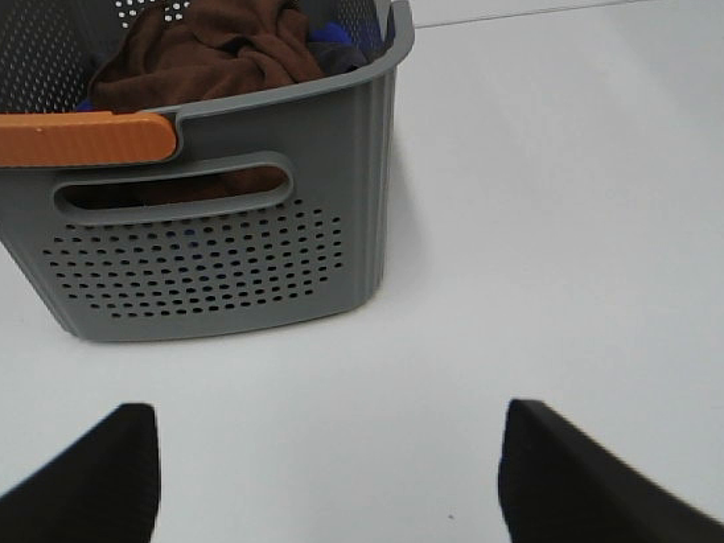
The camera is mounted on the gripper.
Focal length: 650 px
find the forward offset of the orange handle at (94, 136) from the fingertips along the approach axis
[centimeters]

20.4cm.

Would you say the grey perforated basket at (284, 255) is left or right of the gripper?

Left.

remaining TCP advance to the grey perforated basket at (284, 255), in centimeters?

26.8cm.

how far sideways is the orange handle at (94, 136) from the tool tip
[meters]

0.104m left.

